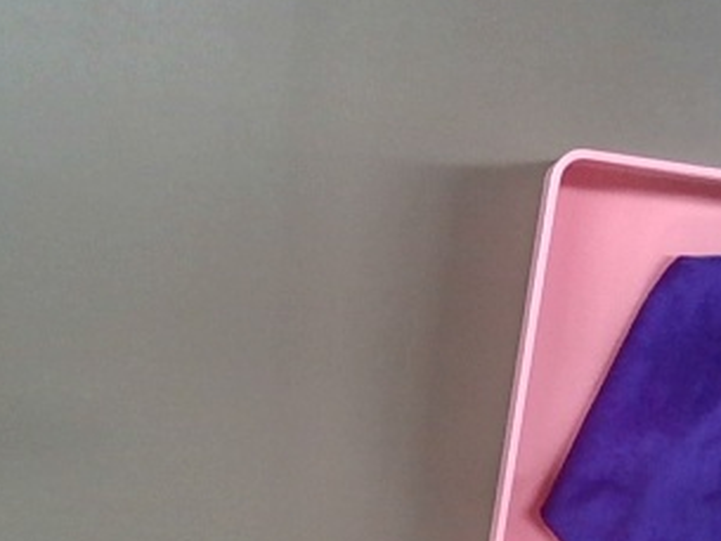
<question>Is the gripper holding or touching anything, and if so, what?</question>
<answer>Nothing that can be seen; no gripper is in view.</answer>
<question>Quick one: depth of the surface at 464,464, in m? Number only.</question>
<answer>0.568</answer>
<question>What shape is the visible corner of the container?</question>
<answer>The corner is rounded.</answer>
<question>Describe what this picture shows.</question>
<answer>A pink tray with a folded purple cloth in it sits on a plain grey surface, partly cut off at the right edge.</answer>
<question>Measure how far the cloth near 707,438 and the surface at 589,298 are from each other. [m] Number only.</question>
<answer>0.114</answer>
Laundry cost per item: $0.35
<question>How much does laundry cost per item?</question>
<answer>$0.35 per item</answer>
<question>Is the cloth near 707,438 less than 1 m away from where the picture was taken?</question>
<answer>yes</answer>
